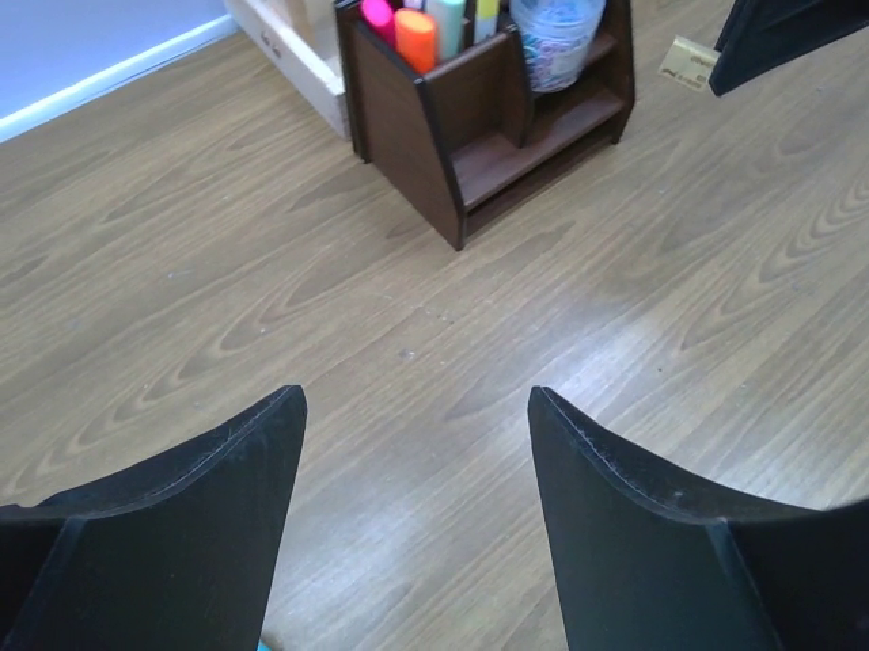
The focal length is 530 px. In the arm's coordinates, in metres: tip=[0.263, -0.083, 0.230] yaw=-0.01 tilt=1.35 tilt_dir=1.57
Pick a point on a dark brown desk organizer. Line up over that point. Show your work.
Dark brown desk organizer: at (459, 134)
Spot straight below the gripper: (440, 515)
Error right in the image ≈ 0.016 m
Error up in the image ≈ 0.255 m
Image right, in the arm's axes = (cos(yaw), sin(yaw)) = (cos(-0.01), sin(-0.01)) = (1.000, -0.010)
Image up, in the arm's axes = (-sin(yaw), cos(yaw)) = (0.010, 1.000)
Move = error right × image right + error up × image up = 0.016 × (1.000, -0.010) + 0.255 × (0.010, 1.000) = (0.019, 0.255) m
Target = tip + move = (0.263, -0.083) + (0.019, 0.255) = (0.282, 0.172) m
Distance to move = √(0.019² + 0.255²) = 0.256 m
Lined up before the move (within 0.02 m)? 0.256 ≥ 0.02, so no
